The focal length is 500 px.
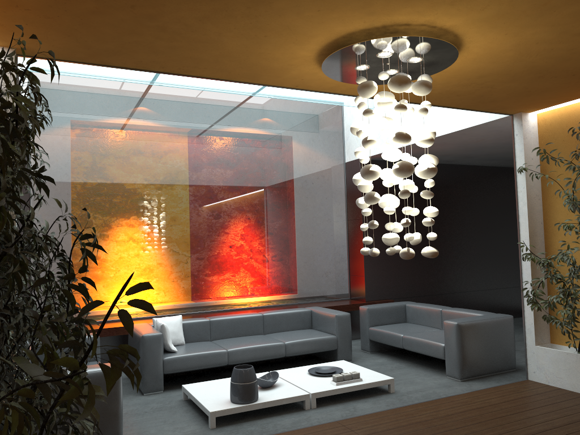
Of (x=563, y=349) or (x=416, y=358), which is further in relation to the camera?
(x=416, y=358)

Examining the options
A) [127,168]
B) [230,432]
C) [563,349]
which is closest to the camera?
[230,432]

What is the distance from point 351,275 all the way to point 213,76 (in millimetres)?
5392

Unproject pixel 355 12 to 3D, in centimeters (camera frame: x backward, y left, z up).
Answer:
(-306, -40, 125)

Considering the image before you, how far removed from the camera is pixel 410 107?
154 inches

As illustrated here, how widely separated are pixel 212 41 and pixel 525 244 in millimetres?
3839

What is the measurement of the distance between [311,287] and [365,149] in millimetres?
4894

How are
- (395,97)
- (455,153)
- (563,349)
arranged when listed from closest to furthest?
(395,97), (563,349), (455,153)

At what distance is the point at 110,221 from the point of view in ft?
23.3

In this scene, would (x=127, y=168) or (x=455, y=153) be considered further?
(x=455, y=153)

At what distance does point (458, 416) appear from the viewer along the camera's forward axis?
4.50 metres

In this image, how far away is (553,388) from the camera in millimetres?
5242

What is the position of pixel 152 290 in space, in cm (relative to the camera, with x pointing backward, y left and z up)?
(-732, 200, -106)

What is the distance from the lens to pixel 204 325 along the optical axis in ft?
21.4

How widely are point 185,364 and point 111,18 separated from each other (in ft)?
12.8

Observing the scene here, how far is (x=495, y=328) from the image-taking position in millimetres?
5877

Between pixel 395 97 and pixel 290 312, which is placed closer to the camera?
pixel 395 97

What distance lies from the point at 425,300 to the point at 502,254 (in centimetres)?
210

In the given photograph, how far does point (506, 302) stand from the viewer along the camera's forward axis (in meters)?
9.83

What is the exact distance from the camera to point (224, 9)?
2974mm

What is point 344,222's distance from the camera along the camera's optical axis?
8839mm

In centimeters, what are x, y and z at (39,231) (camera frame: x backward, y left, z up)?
(-128, 64, -4)

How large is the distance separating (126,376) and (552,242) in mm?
5329
